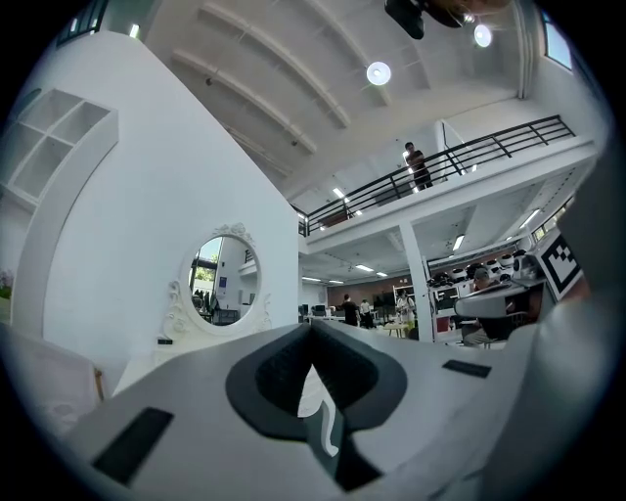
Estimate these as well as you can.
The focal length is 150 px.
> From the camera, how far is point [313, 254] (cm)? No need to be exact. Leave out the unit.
393
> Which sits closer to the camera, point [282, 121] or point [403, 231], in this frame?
point [403, 231]
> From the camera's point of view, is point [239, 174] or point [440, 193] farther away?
point [440, 193]
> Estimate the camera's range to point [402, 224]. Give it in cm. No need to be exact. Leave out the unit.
239
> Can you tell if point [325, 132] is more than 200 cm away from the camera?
yep
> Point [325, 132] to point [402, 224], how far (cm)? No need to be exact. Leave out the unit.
396
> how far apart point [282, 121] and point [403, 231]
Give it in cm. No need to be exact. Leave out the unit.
442
